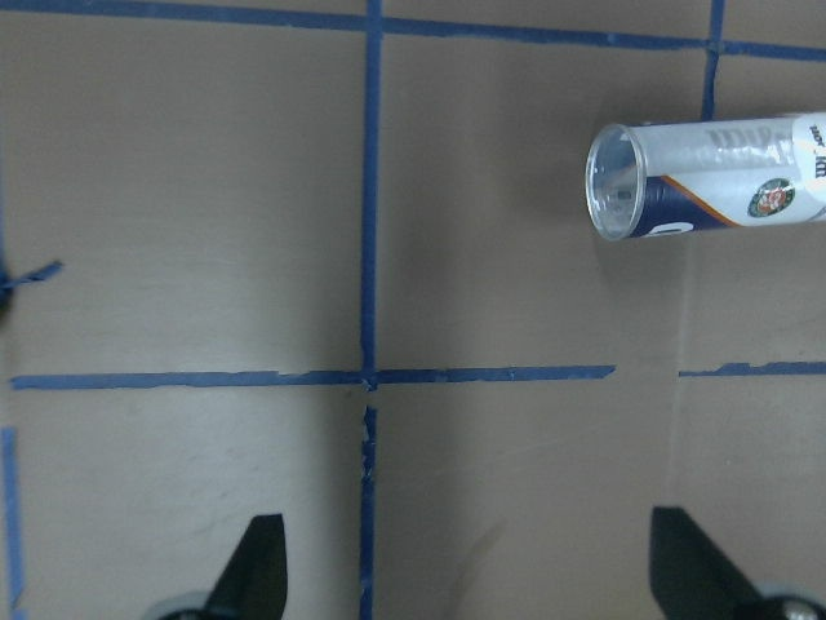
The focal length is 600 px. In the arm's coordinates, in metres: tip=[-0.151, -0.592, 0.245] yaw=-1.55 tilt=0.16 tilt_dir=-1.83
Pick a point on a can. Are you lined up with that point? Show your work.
Can: pixel (658, 180)
Where the gripper would land: (377, 342)
Offset right in the image ~ 0.158 m
Offset up in the image ~ 0.104 m
Image right, in the arm's axes = (cos(yaw), sin(yaw)) = (cos(-1.55), sin(-1.55)) = (0.021, -1.000)
Image up, in the arm's axes = (-sin(yaw), cos(yaw)) = (1.000, 0.021)
Move = offset right * image right + offset up * image up = 0.158 * (0.021, -1.000) + 0.104 * (1.000, 0.021) = (0.107, -0.156) m
Goal = tip + move = (-0.151, -0.592) + (0.107, -0.156) = (-0.044, -0.748) m
Length of the move = sqrt(0.107**2 + (-0.156)**2) = 0.189 m
Lined up (within 0.02 m)? 0.189 >= 0.02, so no
